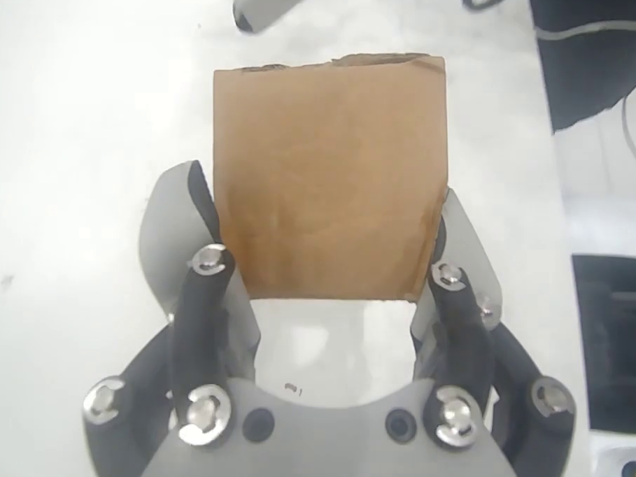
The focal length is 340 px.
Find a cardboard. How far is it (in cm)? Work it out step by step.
Pixel: (330, 159)
Edge pixels: (329, 62), (329, 297)
Size in the image = 297 - 62 = 235 px
Actual size ≈ 7.6 cm
Distance = focal length * actual size / size in the image = 340 * 7.6 / 235 = 11.0 cm
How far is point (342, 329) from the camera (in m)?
0.23
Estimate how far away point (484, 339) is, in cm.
7.4
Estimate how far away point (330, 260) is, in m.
0.11
